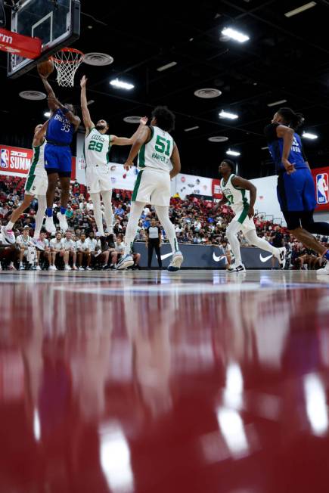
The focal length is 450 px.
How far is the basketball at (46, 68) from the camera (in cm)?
664.8
